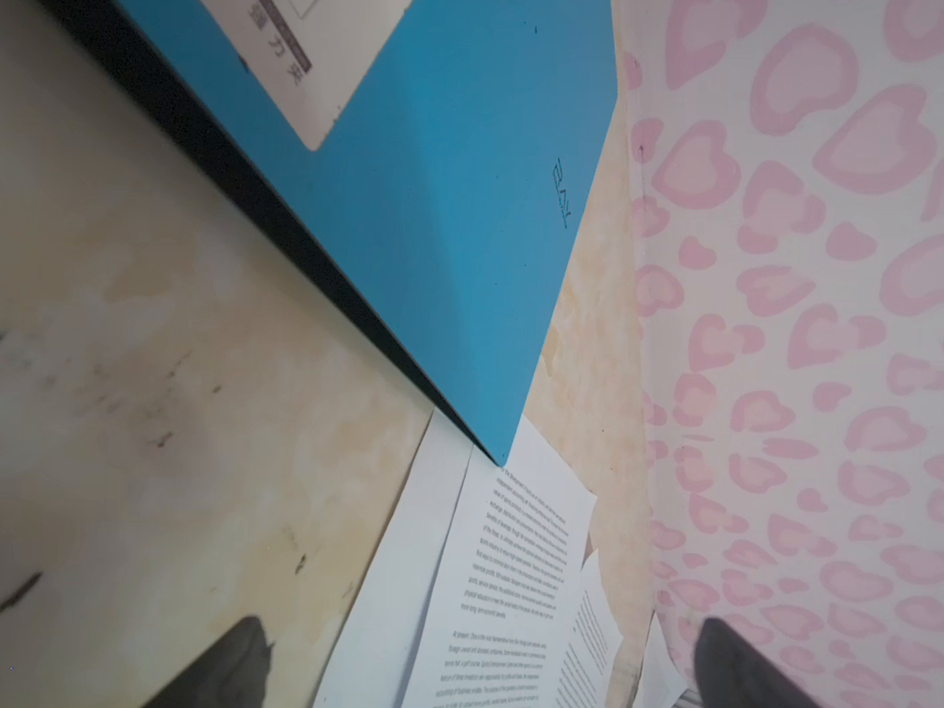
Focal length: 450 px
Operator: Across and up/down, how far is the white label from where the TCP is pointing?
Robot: left by 0.041 m, then up by 0.111 m
